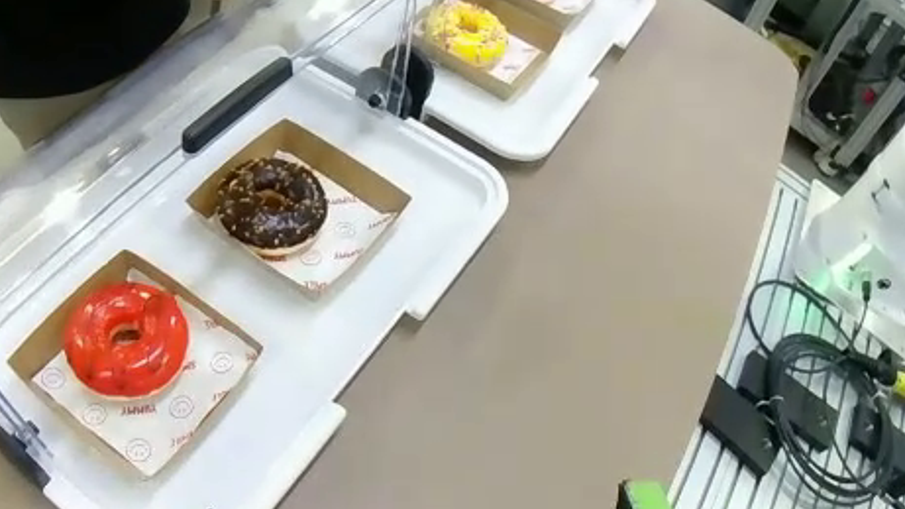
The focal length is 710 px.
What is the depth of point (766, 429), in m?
0.712
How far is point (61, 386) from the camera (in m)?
0.494
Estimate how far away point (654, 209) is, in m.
0.677
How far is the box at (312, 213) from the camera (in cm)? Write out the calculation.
Physical size ≈ 14.2 cm
Opposite edges: (231, 156), (368, 253)
Size in the image = √((368 − 231)² + (253 − 156)²) = 168 px
Depth = focal length × physical size / size in the image = 710 × 14.2 / 168 = 60.0 cm
